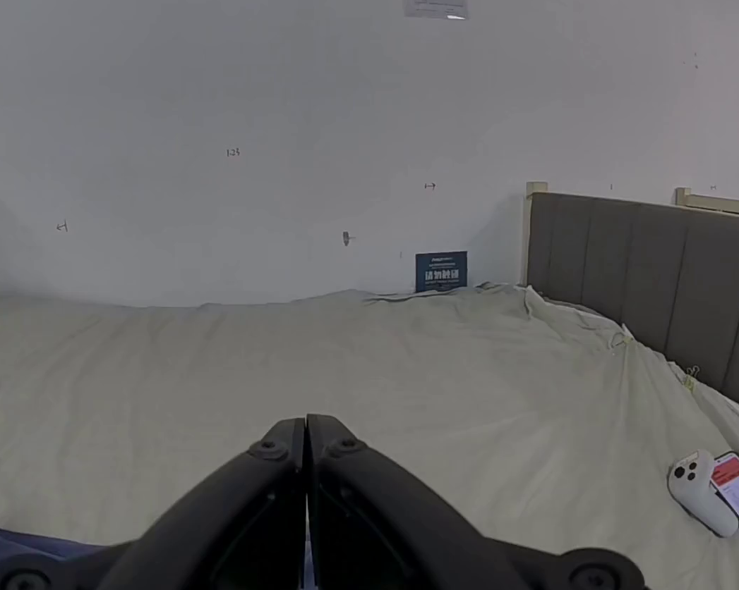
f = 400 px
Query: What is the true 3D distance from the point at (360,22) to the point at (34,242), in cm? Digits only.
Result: 133.8
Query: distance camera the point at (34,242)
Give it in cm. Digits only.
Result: 105.9
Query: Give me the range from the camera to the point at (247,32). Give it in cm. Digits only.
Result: 99.7
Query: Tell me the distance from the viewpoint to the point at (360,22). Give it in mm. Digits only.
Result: 1040
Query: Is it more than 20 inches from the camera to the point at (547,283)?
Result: yep
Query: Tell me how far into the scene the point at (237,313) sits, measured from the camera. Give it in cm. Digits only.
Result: 105.8
